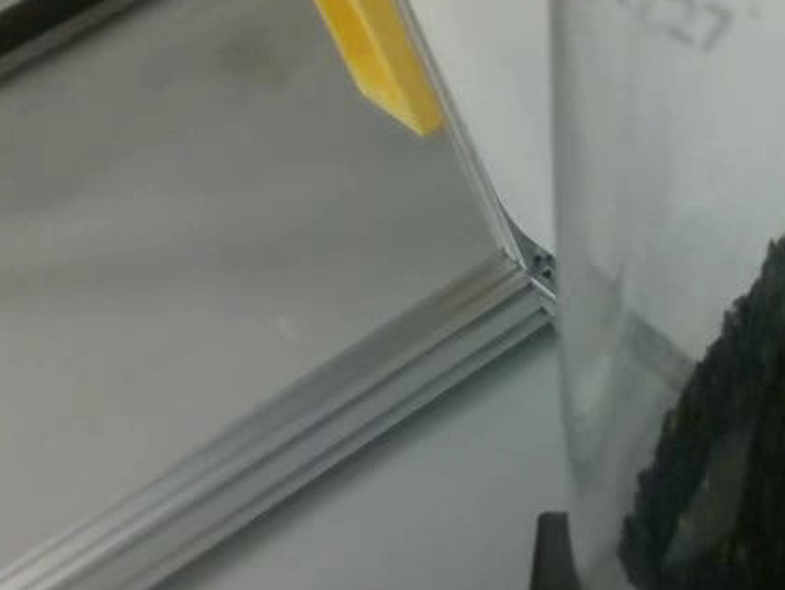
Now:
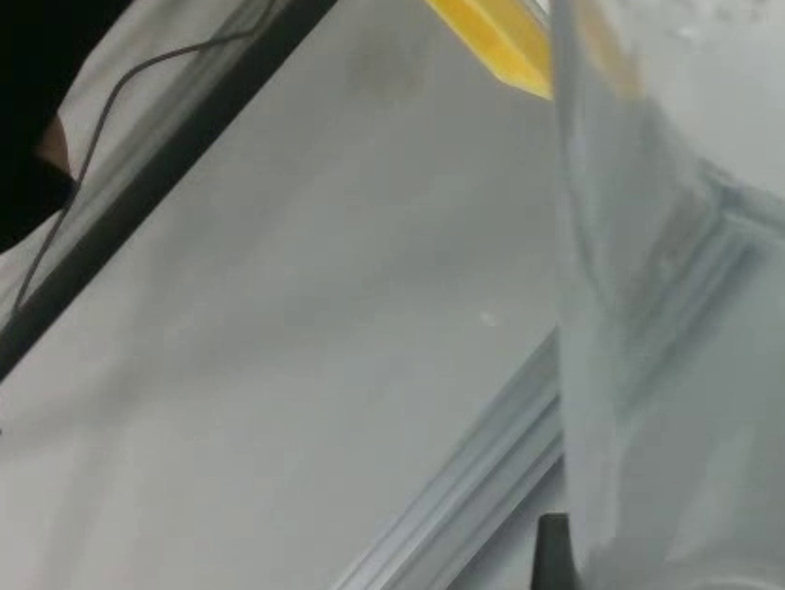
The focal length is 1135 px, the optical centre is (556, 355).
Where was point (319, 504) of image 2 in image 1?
[45, 467]
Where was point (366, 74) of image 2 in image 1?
[235, 57]
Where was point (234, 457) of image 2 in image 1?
out of view
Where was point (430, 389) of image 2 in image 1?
[202, 379]
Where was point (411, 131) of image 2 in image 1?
[264, 123]
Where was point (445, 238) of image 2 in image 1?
[265, 235]
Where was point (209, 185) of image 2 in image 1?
[36, 118]
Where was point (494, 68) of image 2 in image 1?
[359, 77]
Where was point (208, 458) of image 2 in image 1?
out of view
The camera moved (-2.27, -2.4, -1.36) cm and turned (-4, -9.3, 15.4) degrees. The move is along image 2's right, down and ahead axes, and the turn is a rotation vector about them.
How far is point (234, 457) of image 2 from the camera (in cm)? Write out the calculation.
Same point in image 1: out of view, so can't triangulate
Estimated depth ≈ 129.3 cm
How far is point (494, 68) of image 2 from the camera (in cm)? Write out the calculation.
Same point in image 1: (359, 77)
Lens distortion: small
Corrected for the turn = (359, 77) rotated by (4, 9.3, -15.4) degrees = (464, 37)
Shift in y = 37 − 68 = -31 px
Pixels from centre = 37 − 355 = -318 px
Depth = (focal length × move down − pixels from centre × move ahead) / shift = (1135 × (-2.4) − (-318) × (-1.36)) / (-31) = (-2724 − 432.48) / (-31) = -3156.48 / (-31) = 101.8 cm
